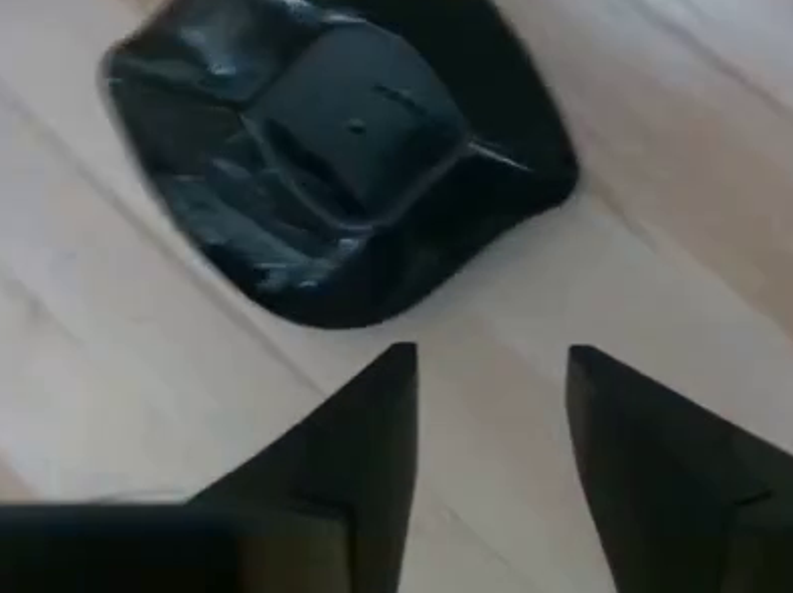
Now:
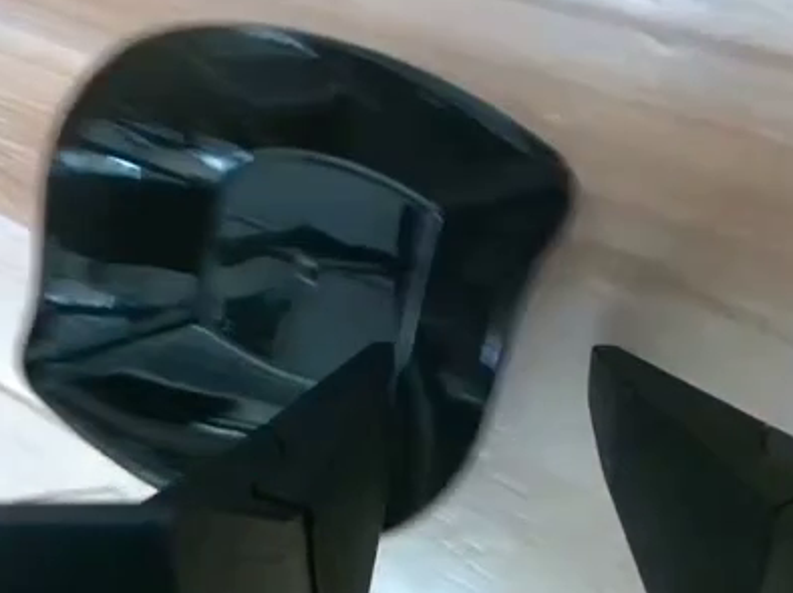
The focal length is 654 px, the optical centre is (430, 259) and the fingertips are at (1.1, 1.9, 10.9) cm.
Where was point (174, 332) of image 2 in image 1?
[223, 106]
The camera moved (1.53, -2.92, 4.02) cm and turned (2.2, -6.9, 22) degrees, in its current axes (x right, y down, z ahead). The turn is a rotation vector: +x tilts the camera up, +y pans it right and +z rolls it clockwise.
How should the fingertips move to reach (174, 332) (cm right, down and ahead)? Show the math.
In image 1: (223, 106)
Lens distortion: small
Without the rotation = (223, 106) rotated by (-2.2, 6.9, -22) degrees = (271, 207)
Parallax in y = 207 - 332 = -125 px
Pixels from centre = 207 - 259 = -52 px
Depth = (focal length × move down - pixels from centre × move ahead) / parallax = (654 × (-2.92) - (-52) × 4.02) / (-125) = (-1909.68 - (-209.04)) / (-125) = -1700.64 / (-125) = 13.6 cm
Right of the camera = (x - centre x) × depth / focal length = (174 - 430) × 13.6 / 654 = -5.3 cm
Down from the camera = (y - centre y) × depth / focal length = (332 - 259) × 13.6 / 654 = 1.5 cm
From the fingertips = (right, down, depth) - fingertips = (-5.3, 1.5, 13.6) - (1.1, 1.9, 10.9) = (-6.4, -0.4, 2.7) cm
If I closed now, would that point be between the fingertips? no
